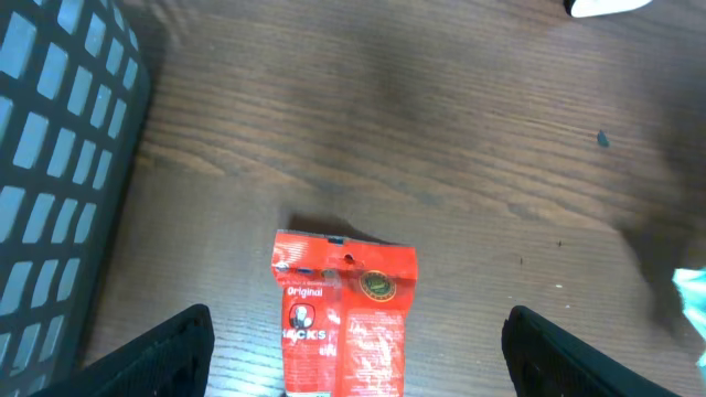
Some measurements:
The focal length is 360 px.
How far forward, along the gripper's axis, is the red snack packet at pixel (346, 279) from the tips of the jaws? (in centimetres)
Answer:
around 13.4 centimeters
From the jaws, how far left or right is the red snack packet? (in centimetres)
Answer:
0.6 centimeters left
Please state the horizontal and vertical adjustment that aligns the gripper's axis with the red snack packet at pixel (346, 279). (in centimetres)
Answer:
0.6 centimeters left, 9.2 centimeters down
